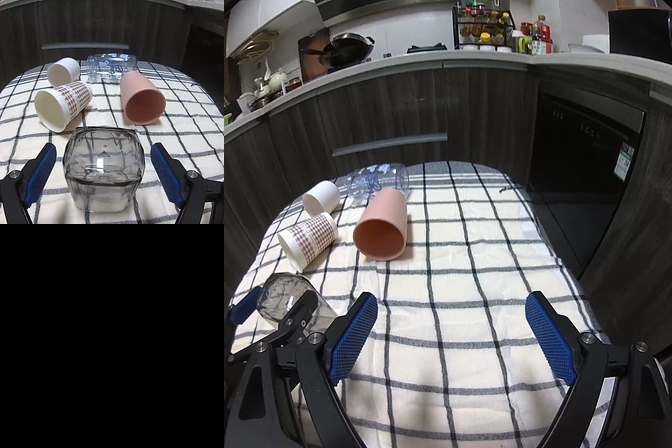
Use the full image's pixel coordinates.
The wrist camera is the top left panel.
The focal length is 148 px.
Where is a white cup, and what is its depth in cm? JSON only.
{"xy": [63, 71], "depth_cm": 31.7}
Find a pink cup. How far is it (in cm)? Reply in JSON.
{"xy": [140, 99], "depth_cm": 27.6}
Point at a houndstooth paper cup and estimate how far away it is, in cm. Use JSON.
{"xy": [62, 106], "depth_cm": 20.8}
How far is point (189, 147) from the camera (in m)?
0.22
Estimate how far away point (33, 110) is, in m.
0.28
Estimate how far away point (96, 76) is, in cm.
37.9
